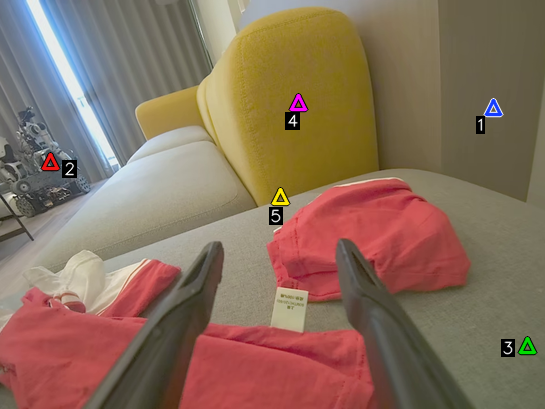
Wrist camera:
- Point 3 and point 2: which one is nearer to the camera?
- Point 3
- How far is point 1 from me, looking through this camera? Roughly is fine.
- About 52 centimeters
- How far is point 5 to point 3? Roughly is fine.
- About 52 centimeters
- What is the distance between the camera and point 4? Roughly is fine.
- About 58 centimeters
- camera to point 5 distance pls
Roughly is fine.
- About 65 centimeters
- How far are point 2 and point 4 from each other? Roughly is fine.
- About 338 centimeters
